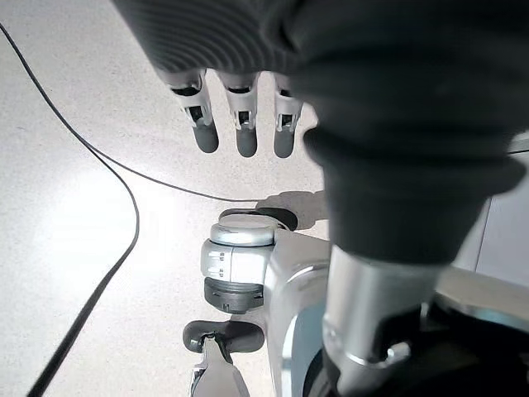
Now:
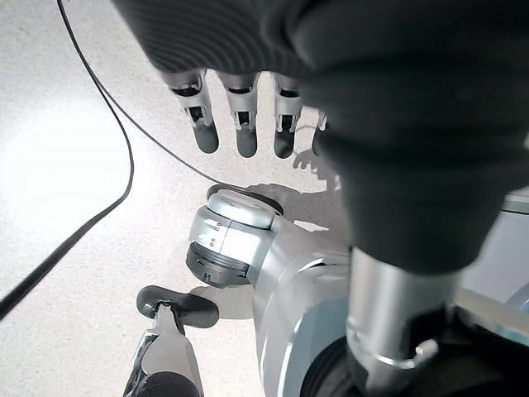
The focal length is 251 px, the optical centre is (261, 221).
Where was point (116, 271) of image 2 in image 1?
[158, 316]
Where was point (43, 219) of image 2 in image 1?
[82, 286]
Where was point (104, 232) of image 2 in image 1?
[137, 283]
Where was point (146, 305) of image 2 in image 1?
[192, 341]
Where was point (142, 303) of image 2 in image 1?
[188, 340]
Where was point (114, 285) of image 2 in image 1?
[159, 330]
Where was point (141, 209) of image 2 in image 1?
[164, 253]
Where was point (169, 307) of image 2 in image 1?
[213, 338]
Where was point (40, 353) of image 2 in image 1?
out of view
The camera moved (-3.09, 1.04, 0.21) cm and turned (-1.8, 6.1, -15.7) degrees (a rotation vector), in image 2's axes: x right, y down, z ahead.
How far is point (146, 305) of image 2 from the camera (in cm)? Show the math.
Same point in image 1: (192, 341)
Lens distortion: small
Corrected for the turn = (192, 341) rotated by (1.8, -6.1, 15.7) degrees = (133, 309)
Parallax in x = 133 - 146 = -13 px
Pixels from centre = 133 - 261 = -128 px
Depth = (focal length * move right - pixels from centre * move ahead) / parallax = (251 * (-3.09) - (-128) * 0.21) / (-13) = (-775.59 - (-26.88)) / (-13) = -748.71 / (-13) = 57.6 cm
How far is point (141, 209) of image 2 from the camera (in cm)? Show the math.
Same point in image 1: (164, 253)
Lens distortion: small
Corrected for the turn = (164, 253) rotated by (1.8, -6.1, 15.7) degrees = (128, 214)
Parallax in x = 128 - 141 = -13 px
Pixels from centre = 128 - 261 = -133 px
Depth = (focal length * move right - pixels from centre * move ahead) / parallax = (251 * (-3.09) - (-133) * 0.21) / (-13) = (-775.59 - (-27.93)) / (-13) = -747.66 / (-13) = 57.5 cm
